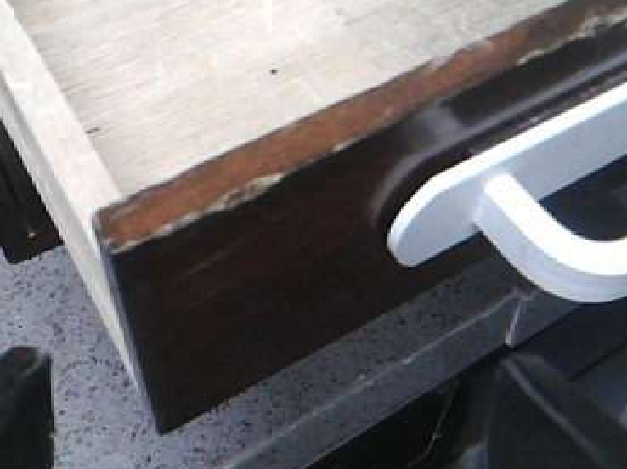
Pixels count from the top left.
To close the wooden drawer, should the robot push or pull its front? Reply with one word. Push
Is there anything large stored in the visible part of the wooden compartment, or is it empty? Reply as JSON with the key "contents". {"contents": "empty"}
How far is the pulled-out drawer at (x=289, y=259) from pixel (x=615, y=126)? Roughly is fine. Looks like 3 inches.
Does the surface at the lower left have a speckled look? Yes, it is grey with dark speckles.
